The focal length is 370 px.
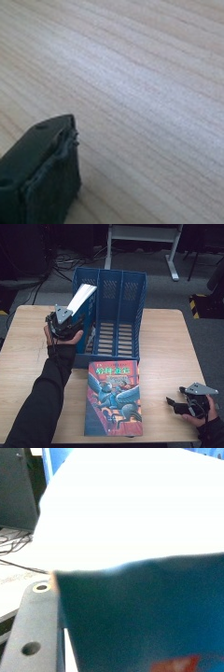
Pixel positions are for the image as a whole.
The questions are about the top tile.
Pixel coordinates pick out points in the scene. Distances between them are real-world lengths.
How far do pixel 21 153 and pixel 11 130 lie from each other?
47 mm

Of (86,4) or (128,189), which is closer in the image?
(128,189)

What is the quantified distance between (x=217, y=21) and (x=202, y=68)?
0.076ft

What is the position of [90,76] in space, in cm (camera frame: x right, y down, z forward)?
(-0.7, -1.2, 12.7)

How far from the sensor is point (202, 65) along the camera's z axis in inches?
4.88

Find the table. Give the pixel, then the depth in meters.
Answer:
(214,19), 0.134 meters

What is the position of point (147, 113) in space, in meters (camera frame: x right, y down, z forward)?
(0.012, 0.001, 0.117)

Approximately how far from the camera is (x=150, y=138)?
11.3 centimetres

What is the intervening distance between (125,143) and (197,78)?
0.034 metres

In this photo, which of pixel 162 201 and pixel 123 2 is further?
pixel 123 2

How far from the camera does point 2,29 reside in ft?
0.469

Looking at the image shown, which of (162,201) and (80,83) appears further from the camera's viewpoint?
(80,83)

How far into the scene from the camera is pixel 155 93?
0.396 feet

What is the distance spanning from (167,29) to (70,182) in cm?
7.2

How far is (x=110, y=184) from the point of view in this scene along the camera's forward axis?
0.107 m

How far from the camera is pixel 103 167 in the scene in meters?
0.110

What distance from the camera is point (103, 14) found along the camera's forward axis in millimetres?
141

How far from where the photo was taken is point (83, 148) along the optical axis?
0.114 meters
